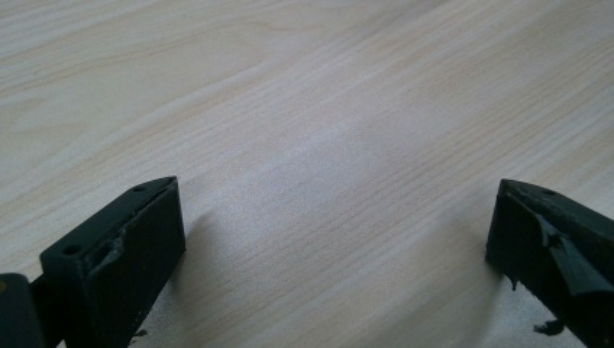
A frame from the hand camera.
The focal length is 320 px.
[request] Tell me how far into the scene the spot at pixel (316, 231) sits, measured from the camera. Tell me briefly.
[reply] 10.4 centimetres.
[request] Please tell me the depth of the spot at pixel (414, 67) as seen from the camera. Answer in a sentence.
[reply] The spot at pixel (414, 67) sits about 13.5 centimetres away.
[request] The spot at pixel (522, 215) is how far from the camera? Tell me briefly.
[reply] 6.7 centimetres or so.
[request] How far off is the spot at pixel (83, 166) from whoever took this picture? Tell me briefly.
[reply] 11.3 centimetres from the camera.
